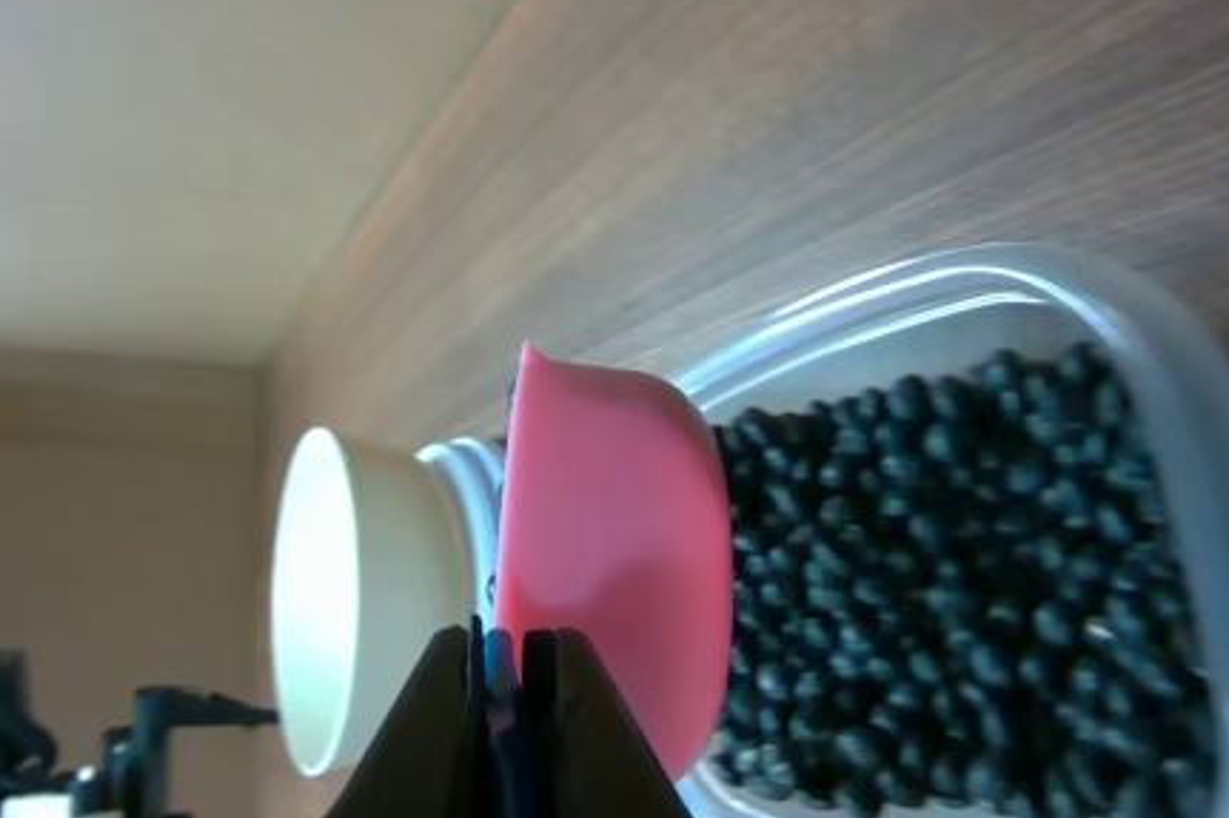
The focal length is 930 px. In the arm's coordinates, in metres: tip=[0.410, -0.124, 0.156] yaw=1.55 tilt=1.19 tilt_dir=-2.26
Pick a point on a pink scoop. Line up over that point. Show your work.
Pink scoop: at (617, 560)
Spot straight below the gripper: (1217, 613)
Gap right in the picture ~ -0.015 m
Gap up in the picture ~ 0.011 m
Picture right, in the arm's axes = (cos(yaw), sin(yaw)) = (cos(1.55), sin(1.55)) = (0.021, 1.000)
Picture up, in the arm's axes = (-sin(yaw), cos(yaw)) = (-1.000, 0.021)
Move = gap right * picture right + gap up * picture up = -0.015 * (0.021, 1.000) + 0.011 * (-1.000, 0.021) = (-0.011, -0.015) m
Goal = tip + move = (0.410, -0.124) + (-0.011, -0.015) = (0.399, -0.139) m
Length of the move = sqrt((-0.011)**2 + (-0.015)**2) = 0.019 m
Lined up to begin with (within 0.02 m)? 0.019 < 0.02, so yes
